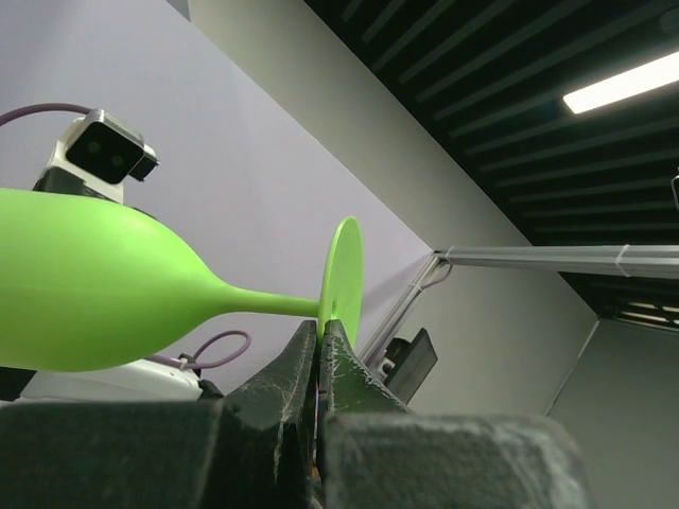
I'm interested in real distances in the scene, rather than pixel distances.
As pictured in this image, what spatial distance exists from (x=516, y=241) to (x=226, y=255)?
2489mm

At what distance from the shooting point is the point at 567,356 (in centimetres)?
316.4

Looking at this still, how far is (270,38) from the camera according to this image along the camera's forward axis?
2221mm

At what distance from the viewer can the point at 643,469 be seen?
2381 millimetres

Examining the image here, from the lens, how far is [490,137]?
2325mm

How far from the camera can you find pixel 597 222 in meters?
2.373

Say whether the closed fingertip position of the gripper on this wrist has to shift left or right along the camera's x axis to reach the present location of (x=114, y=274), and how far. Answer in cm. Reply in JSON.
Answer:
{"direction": "left", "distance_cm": 6.2}

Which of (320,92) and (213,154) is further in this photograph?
(320,92)

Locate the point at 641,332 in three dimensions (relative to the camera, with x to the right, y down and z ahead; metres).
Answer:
(2.135, 0.535, 2.939)

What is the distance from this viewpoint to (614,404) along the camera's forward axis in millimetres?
2760

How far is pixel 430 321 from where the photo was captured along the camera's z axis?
2.731 meters

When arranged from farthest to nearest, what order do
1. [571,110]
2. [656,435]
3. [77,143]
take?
1. [656,435]
2. [571,110]
3. [77,143]

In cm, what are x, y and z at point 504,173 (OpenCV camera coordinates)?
(98.0, -52.1, 252.5)

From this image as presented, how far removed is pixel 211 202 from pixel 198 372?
39.8 cm

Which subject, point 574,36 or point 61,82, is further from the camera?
point 574,36

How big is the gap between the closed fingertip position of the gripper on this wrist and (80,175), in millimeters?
252

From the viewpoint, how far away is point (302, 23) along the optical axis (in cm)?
228.3

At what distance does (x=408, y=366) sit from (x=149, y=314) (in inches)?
29.59

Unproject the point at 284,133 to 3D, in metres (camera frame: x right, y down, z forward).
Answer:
(-0.126, -0.262, 0.865)

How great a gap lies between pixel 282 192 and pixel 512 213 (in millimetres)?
2311

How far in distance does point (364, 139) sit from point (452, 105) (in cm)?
52.6

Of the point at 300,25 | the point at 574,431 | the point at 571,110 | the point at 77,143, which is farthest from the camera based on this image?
the point at 574,431

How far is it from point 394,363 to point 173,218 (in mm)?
532

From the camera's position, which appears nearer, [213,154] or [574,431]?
[213,154]

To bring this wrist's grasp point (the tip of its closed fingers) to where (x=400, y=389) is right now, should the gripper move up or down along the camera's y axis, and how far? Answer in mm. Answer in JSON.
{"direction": "down", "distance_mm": 252}

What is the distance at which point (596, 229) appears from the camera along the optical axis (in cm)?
240.4

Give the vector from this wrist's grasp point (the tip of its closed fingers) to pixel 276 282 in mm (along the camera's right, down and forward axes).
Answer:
(-138, 27, 736)
